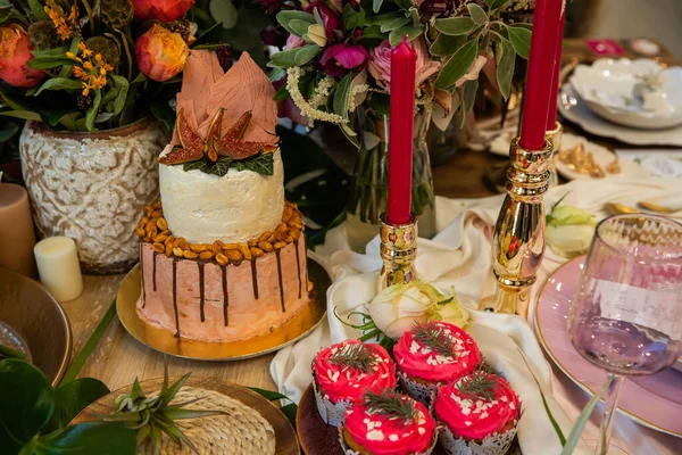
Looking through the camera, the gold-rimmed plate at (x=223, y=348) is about 118.3 centimetres away.
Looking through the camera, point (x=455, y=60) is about 110.4 centimetres away.
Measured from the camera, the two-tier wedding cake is 114.9 centimetres away.
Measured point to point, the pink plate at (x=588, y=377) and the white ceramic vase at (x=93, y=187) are 58.6 centimetres apart.
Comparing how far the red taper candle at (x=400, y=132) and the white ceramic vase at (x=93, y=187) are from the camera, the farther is the white ceramic vase.
